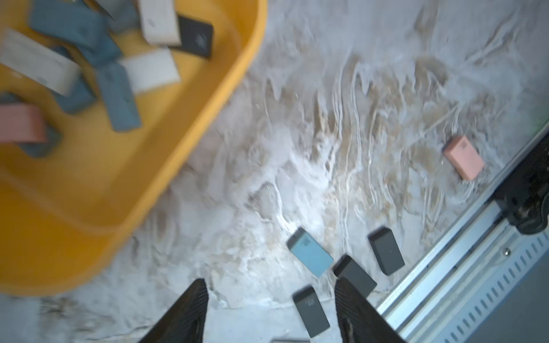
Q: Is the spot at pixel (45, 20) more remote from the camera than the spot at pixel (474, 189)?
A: no
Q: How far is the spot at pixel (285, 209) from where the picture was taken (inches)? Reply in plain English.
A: Estimated at 7.9 inches.
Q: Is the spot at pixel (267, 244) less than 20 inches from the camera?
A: yes
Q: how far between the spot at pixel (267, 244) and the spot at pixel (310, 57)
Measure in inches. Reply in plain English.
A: Estimated: 7.2 inches.
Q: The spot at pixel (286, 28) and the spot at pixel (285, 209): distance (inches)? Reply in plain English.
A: My estimate is 6.6 inches.
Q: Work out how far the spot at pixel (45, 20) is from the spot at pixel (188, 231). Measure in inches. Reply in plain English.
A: Estimated: 7.2 inches.
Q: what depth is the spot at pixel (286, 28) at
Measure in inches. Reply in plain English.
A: The camera is 7.3 inches from the spot at pixel (286, 28).
